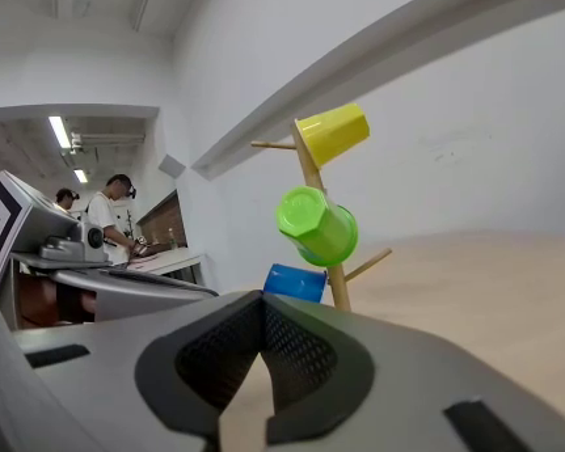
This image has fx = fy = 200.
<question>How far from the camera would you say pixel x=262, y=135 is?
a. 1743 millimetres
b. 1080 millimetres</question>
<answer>b</answer>
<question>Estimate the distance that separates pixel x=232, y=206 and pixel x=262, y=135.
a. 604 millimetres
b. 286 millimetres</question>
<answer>a</answer>
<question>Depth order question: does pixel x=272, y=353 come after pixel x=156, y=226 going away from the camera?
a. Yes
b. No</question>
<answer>b</answer>
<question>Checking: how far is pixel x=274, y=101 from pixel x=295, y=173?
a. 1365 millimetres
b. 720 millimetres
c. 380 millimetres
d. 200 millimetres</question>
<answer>c</answer>
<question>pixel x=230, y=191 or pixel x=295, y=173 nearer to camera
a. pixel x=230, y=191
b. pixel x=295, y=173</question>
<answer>b</answer>
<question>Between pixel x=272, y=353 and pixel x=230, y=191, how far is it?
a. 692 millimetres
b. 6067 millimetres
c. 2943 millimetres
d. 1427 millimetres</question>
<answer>d</answer>
